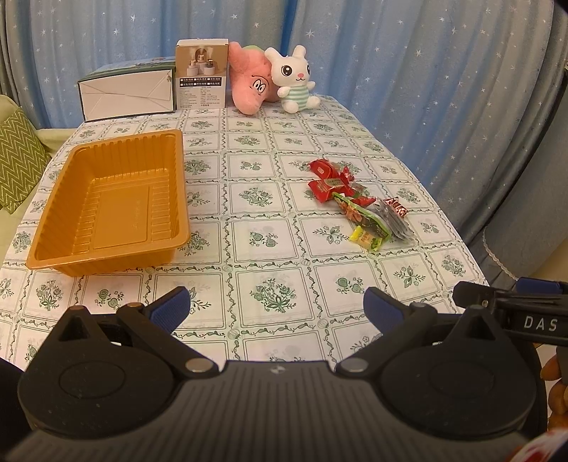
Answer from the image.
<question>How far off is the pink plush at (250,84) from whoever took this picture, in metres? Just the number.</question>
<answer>0.629</answer>
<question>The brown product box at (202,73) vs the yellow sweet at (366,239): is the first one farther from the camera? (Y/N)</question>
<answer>Y</answer>
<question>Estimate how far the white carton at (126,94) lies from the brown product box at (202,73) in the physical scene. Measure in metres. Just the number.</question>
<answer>0.210</answer>
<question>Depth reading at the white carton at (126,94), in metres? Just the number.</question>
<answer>0.547</answer>
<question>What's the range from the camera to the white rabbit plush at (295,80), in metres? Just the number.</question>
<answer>0.621</answer>
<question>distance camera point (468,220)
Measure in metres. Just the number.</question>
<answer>1.179</answer>
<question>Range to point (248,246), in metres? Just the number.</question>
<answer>0.357</answer>
